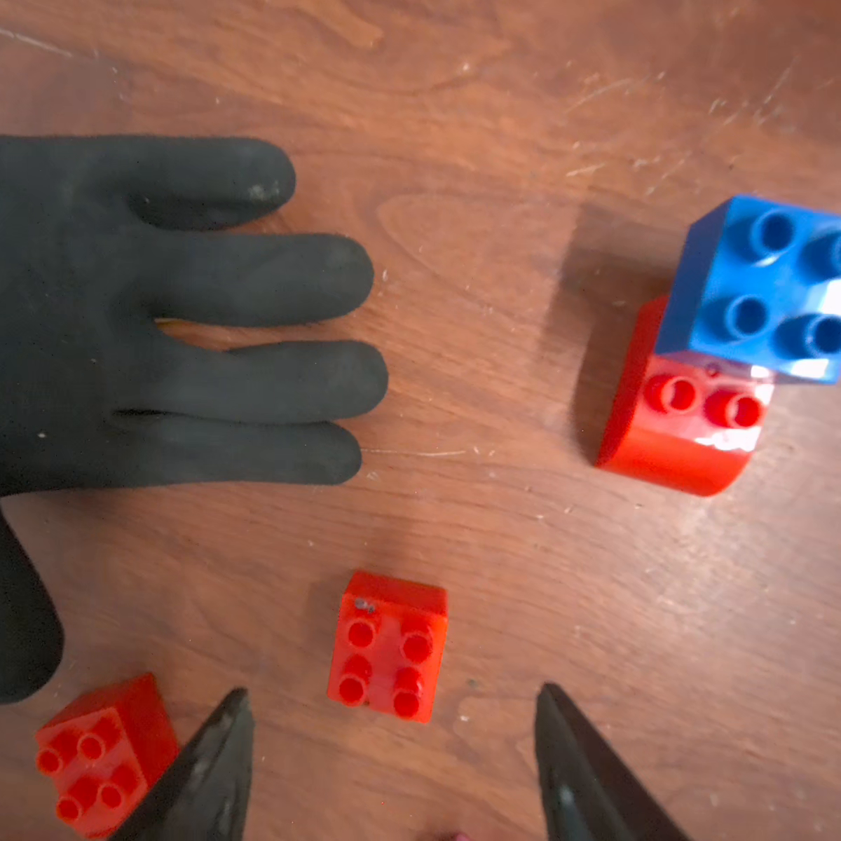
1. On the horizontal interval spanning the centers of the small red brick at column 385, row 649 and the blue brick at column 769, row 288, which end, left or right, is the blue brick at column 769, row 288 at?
right
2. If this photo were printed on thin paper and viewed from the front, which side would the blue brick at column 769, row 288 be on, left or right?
right
